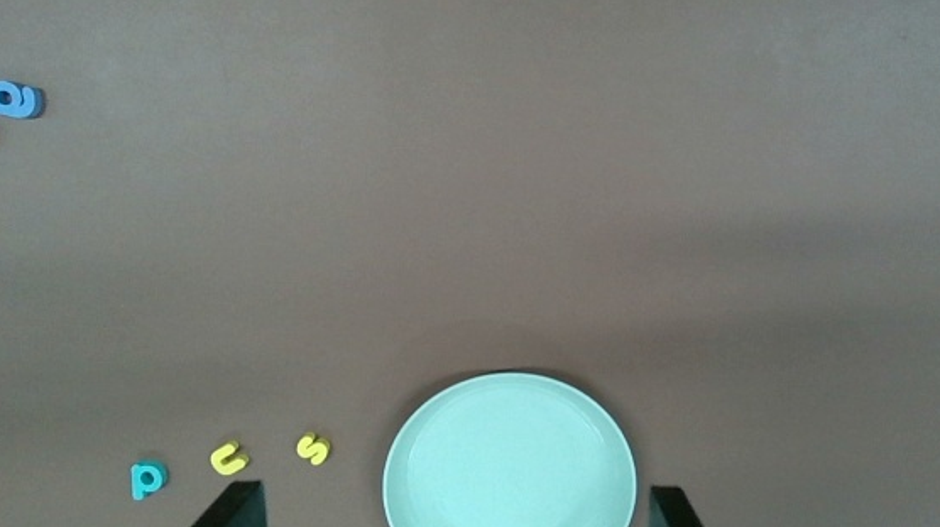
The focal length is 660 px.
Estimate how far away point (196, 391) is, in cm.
51.3
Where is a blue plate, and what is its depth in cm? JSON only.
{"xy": [511, 478], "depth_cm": 52.8}
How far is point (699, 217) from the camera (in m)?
0.490
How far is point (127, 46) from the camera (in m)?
0.460
